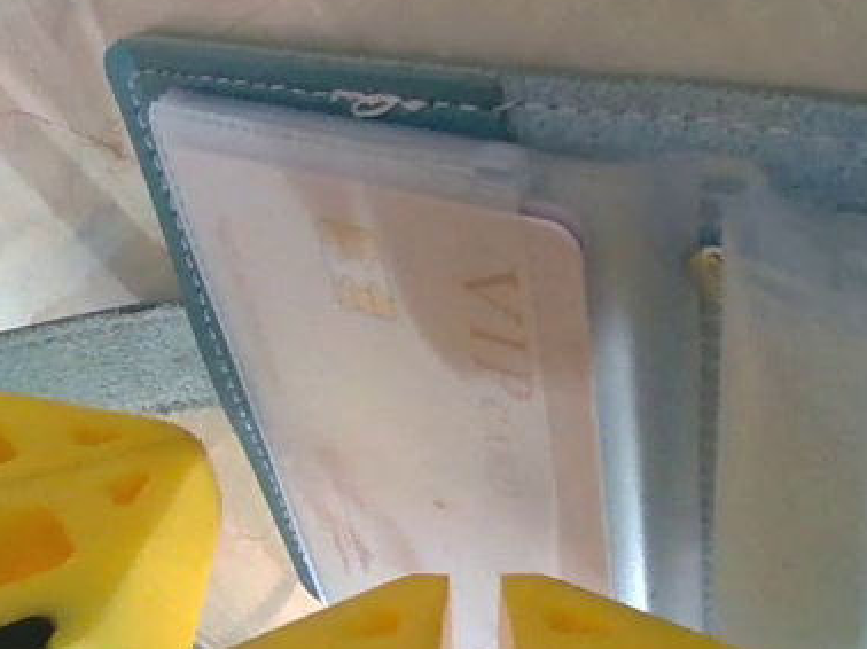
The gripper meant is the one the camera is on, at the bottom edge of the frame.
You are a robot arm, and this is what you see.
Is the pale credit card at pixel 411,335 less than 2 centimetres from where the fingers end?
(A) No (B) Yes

A

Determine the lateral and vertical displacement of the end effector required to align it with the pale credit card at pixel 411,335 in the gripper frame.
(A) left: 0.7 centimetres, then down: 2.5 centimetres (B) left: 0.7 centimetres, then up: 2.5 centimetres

B

